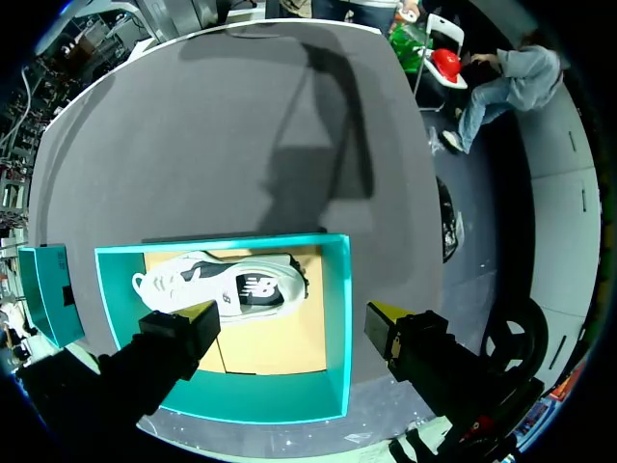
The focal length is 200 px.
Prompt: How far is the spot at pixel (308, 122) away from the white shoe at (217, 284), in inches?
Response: 12.9 inches

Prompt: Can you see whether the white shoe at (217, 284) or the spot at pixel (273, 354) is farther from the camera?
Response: the spot at pixel (273, 354)

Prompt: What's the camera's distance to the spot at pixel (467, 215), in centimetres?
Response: 128.5 centimetres

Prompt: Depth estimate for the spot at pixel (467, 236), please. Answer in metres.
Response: 1.285 metres

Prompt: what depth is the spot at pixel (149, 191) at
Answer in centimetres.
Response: 32.9 centimetres

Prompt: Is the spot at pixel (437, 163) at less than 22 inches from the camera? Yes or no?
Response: no

